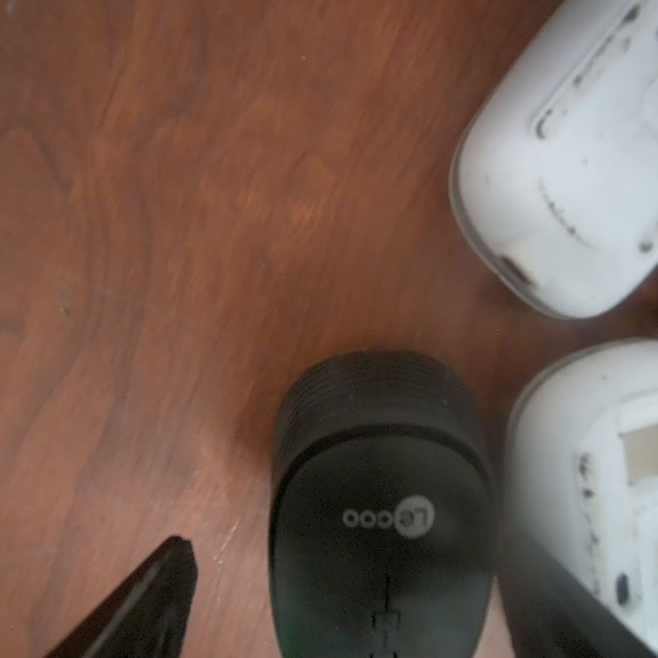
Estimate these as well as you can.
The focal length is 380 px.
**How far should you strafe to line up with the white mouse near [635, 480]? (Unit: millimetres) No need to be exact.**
69 to the right

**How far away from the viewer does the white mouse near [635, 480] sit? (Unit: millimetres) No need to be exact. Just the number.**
92

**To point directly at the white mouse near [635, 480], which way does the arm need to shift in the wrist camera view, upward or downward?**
up

